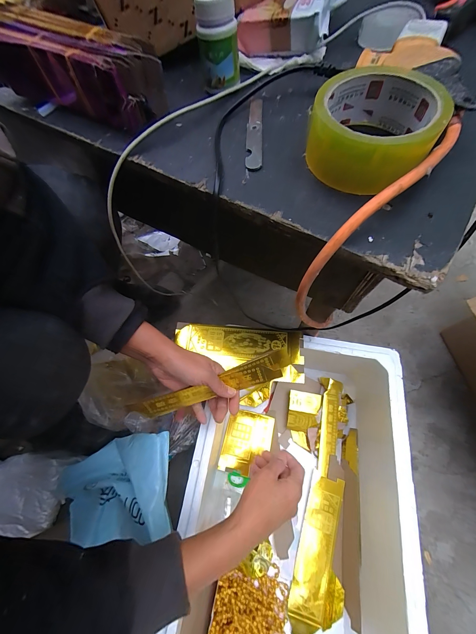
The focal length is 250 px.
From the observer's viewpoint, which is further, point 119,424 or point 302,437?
point 302,437

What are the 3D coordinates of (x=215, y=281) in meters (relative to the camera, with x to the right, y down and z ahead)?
(-0.070, -0.112, 0.782)

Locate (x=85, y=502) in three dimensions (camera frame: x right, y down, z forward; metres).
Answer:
(-0.295, 0.360, 0.482)

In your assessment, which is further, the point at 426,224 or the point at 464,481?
the point at 464,481

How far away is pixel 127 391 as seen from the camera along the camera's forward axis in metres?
0.487

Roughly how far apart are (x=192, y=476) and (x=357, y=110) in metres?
0.496

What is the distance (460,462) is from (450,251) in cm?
62.9

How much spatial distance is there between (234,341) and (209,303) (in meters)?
0.282

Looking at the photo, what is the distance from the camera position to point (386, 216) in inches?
7.42

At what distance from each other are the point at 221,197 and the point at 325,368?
1.619 ft

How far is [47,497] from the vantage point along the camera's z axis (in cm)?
50.4

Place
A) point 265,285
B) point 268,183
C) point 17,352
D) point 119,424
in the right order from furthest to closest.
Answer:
point 265,285, point 119,424, point 17,352, point 268,183

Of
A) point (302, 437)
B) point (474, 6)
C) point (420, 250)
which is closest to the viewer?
point (420, 250)

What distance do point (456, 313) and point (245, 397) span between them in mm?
649

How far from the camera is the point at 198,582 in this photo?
249 mm

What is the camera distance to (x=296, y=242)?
7.76 inches

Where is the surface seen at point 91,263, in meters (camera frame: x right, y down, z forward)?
(-0.173, -0.064, 0.294)

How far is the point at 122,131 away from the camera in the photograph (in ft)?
0.835

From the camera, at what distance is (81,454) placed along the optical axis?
20.64 inches

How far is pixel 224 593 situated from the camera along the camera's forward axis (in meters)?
0.420

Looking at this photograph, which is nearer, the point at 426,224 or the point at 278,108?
the point at 426,224

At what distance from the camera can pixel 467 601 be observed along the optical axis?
1.480 feet

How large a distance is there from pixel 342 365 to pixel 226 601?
471 mm
